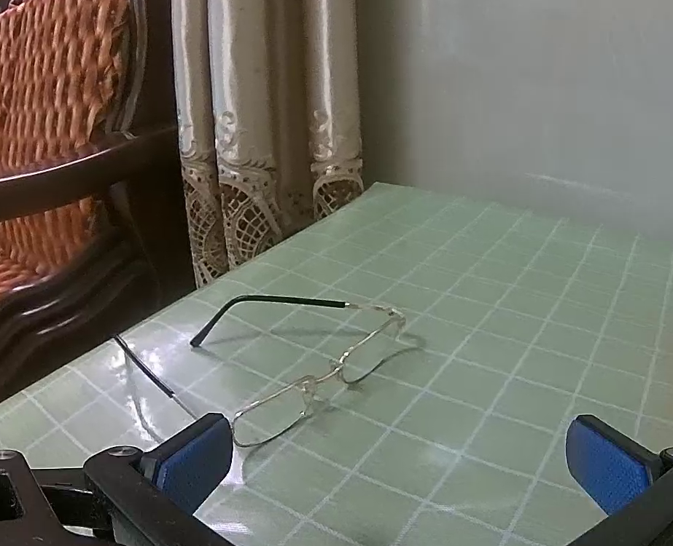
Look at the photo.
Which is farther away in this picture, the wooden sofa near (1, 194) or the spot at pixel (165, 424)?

The wooden sofa near (1, 194)

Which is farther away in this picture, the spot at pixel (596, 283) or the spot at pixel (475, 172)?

The spot at pixel (475, 172)

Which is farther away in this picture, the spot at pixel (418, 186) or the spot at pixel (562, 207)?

The spot at pixel (418, 186)

